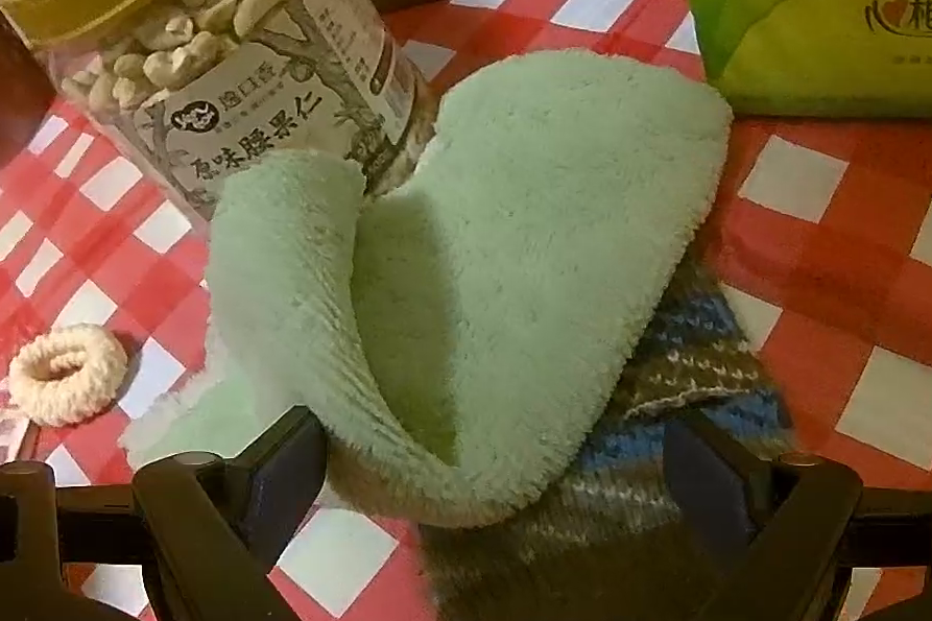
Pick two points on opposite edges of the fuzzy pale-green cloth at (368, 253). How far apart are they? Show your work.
Physical size ≈ 10.1 cm
Edges: (222, 197), (629, 355)
Apparent size = √((629 − 222)² + (355 − 197)²) = 437 px
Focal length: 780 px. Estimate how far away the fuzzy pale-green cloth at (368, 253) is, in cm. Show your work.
Depth = focal length × physical size ÷ apparent size = 780 × 10.1 ÷ 437 = 18.0 cm
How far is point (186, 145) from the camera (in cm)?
21.2
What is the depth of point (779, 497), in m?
0.092
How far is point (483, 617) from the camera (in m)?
0.155
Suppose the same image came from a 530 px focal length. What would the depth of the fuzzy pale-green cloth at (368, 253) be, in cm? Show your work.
Depth = focal length × physical size ÷ apparent size = 530 × 10.1 ÷ 437 = 12.2 cm
